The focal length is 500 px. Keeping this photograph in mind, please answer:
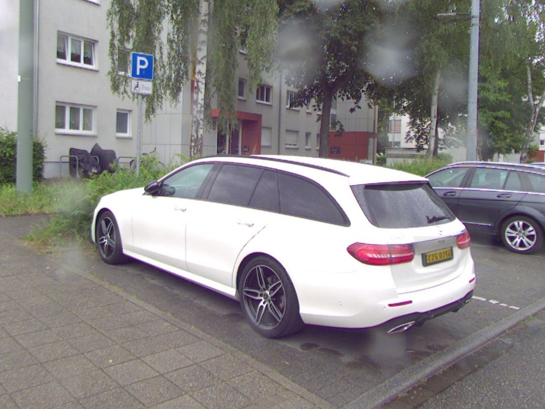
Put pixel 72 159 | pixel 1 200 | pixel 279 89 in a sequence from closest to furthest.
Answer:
pixel 1 200 < pixel 72 159 < pixel 279 89

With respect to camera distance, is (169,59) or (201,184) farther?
(169,59)

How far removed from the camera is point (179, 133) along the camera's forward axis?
843 inches

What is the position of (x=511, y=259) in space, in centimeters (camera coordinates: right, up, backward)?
(364, -79, -808)

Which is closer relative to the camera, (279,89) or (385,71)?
(385,71)

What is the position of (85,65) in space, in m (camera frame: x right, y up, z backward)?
(-7.66, 5.48, -19.61)

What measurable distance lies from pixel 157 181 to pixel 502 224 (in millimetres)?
6342

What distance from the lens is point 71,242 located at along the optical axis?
6972 millimetres

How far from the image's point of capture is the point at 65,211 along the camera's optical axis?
719 centimetres

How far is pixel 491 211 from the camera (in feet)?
29.5

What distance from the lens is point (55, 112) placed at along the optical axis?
18507mm

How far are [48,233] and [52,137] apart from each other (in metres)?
12.8

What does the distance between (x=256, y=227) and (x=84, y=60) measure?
64.5 ft

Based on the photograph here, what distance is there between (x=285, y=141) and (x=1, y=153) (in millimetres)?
23540

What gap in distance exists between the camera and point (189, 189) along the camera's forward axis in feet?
17.2

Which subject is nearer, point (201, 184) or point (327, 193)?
point (327, 193)

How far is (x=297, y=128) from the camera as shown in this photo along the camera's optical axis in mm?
35732

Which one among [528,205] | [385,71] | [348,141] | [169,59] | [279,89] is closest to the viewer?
[528,205]

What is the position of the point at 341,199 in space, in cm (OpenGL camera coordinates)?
(54, 5, -399)

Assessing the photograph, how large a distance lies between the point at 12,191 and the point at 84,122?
11311 mm

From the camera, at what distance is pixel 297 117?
3567 centimetres

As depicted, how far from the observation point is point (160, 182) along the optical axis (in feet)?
18.3

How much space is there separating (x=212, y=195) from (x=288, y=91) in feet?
103
